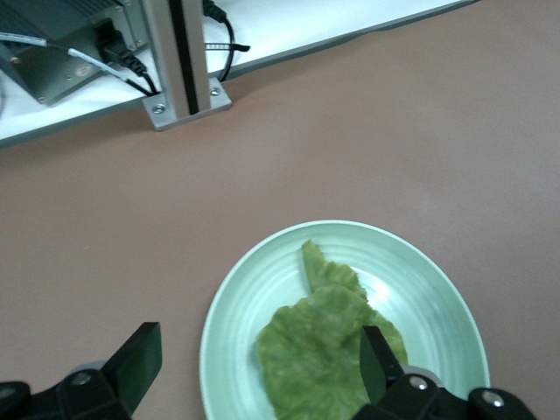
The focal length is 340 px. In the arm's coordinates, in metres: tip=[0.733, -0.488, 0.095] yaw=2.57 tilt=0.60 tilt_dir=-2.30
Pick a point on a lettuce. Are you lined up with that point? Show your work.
Lettuce: at (324, 351)
Where the gripper would land if lowered straight down: (256, 359)
Gap right in the image ≈ 0.047 m
Gap up in the image ≈ 0.004 m
Image right, in the arm's axes = (cos(yaw), sin(yaw)) = (cos(2.57), sin(2.57)) = (-0.841, 0.541)
Image up, in the arm's axes = (-sin(yaw), cos(yaw)) = (-0.541, -0.841)
Move = gap right × image right + gap up × image up = 0.047 × (-0.841, 0.541) + 0.004 × (-0.541, -0.841) = (-0.042, 0.022) m
Target = tip + move = (0.733, -0.488) + (-0.042, 0.022) = (0.691, -0.466) m
Distance to move = √((-0.042)² + 0.022²) = 0.047 m
Lined up (within 0.02 m)? 0.047 ≥ 0.02, so no
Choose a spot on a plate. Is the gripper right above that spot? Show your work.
Plate: at (429, 297)
Where the gripper would land if lowered straight down: (256, 359)
Gap right in the image ≈ 0.134 m
Gap up in the image ≈ 0.043 m
Image right, in the arm's axes = (cos(yaw), sin(yaw)) = (cos(2.57), sin(2.57)) = (-0.841, 0.541)
Image up, in the arm's axes = (-sin(yaw), cos(yaw)) = (-0.541, -0.841)
Move = gap right × image right + gap up × image up = 0.134 × (-0.841, 0.541) + 0.043 × (-0.541, -0.841) = (-0.136, 0.036) m
Target = tip + move = (0.733, -0.488) + (-0.136, 0.036) = (0.597, -0.452) m
Distance to move = √((-0.136)² + 0.036²) = 0.141 m
Lined up (within 0.02 m)? 0.141 ≥ 0.02, so no
